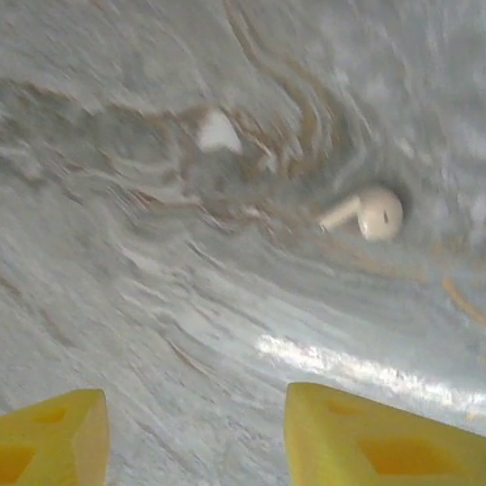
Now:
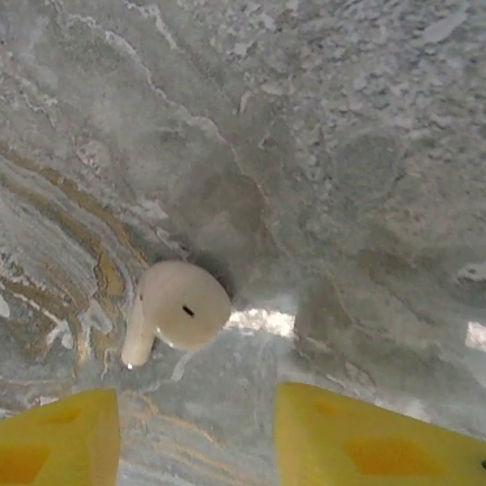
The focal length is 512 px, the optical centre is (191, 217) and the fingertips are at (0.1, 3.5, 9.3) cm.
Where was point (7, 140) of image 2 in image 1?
[266, 41]
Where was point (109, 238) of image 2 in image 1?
[313, 97]
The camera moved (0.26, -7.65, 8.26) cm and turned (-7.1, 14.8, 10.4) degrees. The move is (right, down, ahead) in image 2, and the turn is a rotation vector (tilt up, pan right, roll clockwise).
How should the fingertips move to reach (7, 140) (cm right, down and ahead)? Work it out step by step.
Same point in image 1: (266, 41)
Lens distortion: small
Without the rotation = (266, 41) rotated by (7.1, -14.8, -10.4) degrees = (93, -33)
Parallax in y = -33 - 140 = -173 px
Pixels from centre = -33 - 217 = -250 px
Depth = (focal length * move down - pixels from centre * move ahead) / parallax = (512 * (-7.65) - (-250) * 8.26) / (-173) = (-3916.8 - (-2065)) / (-173) = -1851.8 / (-173) = 10.7 cm
Right of the camera = (x - centre x) * depth / focal length = (7 - 191) * 10.7 / 512 = -3.8 cm
Down from the camera = (y - centre y) * depth / focal length = (140 - 217) * 10.7 / 512 = -1.6 cm
From the fingertips = (right, down, depth) - fingertips = (-3.8, -1.6, 10.7) - (0.1, 3.5, 9.3) = (-3.9, -5.1, 1.4) cm
Would the fingertips close on that exact spot? no
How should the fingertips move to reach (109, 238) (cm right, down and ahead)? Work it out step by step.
Same point in image 1: (313, 97)
Lens distortion: small
Without the rotation = (313, 97) rotated by (7.1, -14.8, -10.4) degrees = (151, 23)
Parallax in y = 23 - 238 = -215 px
Pixels from centre = 23 - 217 = -194 px
Depth = (focal length * move down - pixels from centre * move ahead) / parallax = (512 * (-7.65) - (-194) * 8.26) / (-215) = (-3916.8 - (-1602.44)) / (-215) = -2314.36 / (-215) = 10.8 cm
Right of the camera = (x - centre x) * depth / focal length = (109 - 191) * 10.8 / 512 = -1.7 cm
Down from the camera = (y - centre y) * depth / focal length = (238 - 217) * 10.8 / 512 = 0.4 cm
From the fingertips = (right, down, depth) - fingertips = (-1.7, 0.4, 10.8) - (0.1, 3.5, 9.3) = (-1.8, -3.1, 1.5) cm
Would the fingertips close on that exact spot? no
